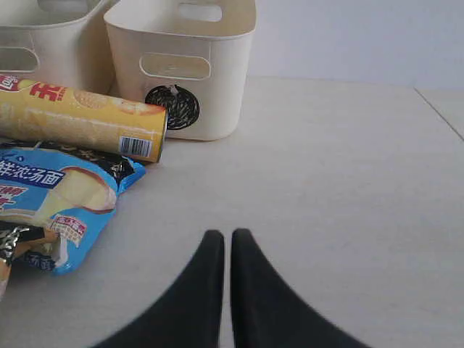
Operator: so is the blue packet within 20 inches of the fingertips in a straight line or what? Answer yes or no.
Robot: Yes.
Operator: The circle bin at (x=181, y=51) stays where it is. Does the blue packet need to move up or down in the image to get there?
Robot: Up.
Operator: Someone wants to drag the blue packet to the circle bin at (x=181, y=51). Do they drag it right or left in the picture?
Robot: Right.
